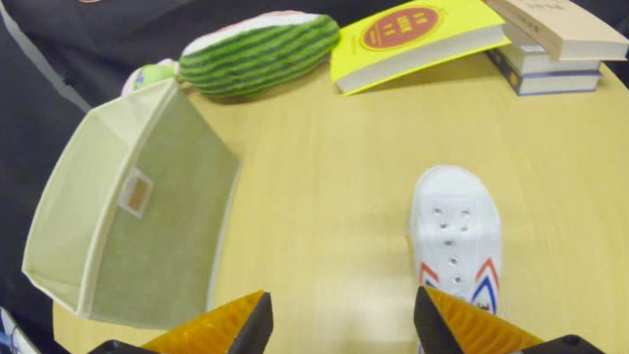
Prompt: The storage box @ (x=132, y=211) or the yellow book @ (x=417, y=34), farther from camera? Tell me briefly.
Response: The yellow book is the farther one.

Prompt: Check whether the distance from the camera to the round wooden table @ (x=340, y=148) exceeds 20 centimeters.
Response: yes

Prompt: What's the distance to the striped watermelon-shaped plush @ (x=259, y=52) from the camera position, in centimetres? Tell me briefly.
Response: Estimated at 40.7 centimeters.

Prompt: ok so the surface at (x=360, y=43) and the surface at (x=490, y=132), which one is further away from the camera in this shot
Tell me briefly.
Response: The farther one is the surface at (x=360, y=43).

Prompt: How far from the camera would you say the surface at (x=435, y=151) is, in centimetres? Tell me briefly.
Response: The depth is 33.8 centimeters.

